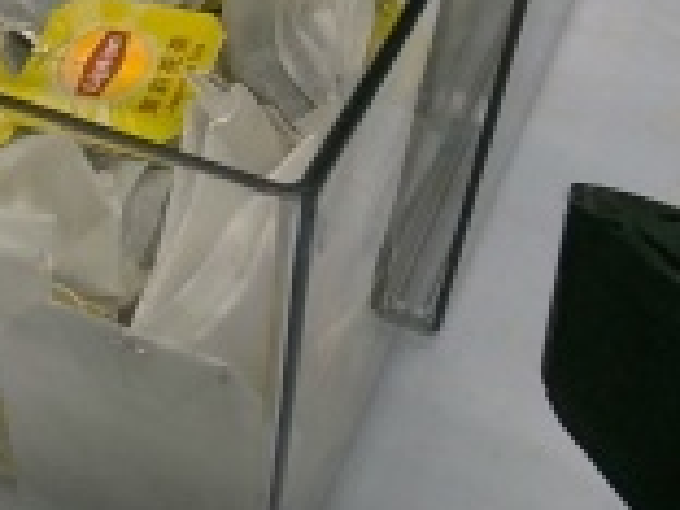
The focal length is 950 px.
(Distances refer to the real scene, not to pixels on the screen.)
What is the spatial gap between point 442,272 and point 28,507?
3.51 inches

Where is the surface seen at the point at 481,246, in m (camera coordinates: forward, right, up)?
(0.220, 0.030, 0.002)

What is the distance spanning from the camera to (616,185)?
23.8cm

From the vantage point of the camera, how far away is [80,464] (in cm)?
12.2

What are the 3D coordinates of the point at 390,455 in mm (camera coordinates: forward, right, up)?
(182, 8, -37)

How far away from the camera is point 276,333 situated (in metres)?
0.08

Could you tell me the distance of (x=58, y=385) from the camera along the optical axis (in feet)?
0.33

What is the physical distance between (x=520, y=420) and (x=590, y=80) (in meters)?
0.11

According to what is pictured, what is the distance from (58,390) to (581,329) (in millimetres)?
54

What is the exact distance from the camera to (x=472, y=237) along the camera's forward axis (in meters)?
0.22

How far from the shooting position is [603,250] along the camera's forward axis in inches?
3.70

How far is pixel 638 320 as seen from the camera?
9.0 cm

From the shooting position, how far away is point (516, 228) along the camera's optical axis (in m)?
0.23

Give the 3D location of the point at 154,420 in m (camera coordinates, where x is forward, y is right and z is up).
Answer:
(0.115, -0.023, -0.020)

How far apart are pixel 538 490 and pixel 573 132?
104mm

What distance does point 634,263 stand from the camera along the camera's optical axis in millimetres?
90
